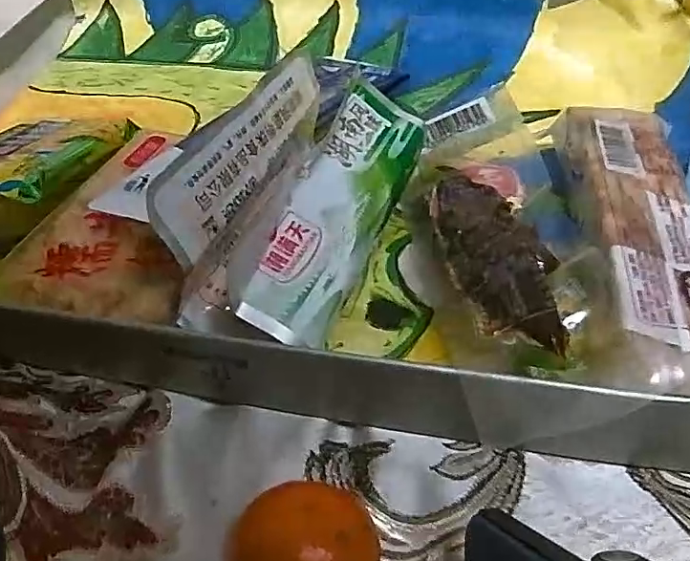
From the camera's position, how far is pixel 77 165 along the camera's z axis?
0.259m

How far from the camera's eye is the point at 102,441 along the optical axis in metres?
0.185

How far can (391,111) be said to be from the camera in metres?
0.232

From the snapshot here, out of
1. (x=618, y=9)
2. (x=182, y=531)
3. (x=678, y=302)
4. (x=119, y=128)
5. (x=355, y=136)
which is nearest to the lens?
(x=182, y=531)

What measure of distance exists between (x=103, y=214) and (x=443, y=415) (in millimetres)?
136

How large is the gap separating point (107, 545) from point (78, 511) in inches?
0.54

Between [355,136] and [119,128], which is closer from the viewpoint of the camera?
[355,136]

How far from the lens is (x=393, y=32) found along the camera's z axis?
0.353m

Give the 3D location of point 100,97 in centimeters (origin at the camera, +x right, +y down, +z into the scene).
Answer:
(-12.1, -9.5, 34.1)

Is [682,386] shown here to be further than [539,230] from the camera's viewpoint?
No

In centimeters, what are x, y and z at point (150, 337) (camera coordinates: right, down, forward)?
(-5.2, 1.5, 18.7)

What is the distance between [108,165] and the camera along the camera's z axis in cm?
25.9

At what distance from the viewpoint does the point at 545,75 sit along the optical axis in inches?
13.01

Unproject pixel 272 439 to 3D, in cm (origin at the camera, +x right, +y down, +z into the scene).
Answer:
(-1.9, 4.3, 19.0)

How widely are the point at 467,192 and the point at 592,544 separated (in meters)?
0.112

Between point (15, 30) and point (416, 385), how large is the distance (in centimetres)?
30.7

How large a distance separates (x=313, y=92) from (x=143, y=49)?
17.5 centimetres

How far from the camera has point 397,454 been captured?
0.187 metres

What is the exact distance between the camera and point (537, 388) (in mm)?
168

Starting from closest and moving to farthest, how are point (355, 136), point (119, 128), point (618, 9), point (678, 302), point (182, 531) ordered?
1. point (182, 531)
2. point (678, 302)
3. point (355, 136)
4. point (119, 128)
5. point (618, 9)

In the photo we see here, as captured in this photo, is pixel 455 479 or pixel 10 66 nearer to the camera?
pixel 455 479

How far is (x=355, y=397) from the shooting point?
0.610ft

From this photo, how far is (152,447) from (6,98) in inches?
9.73
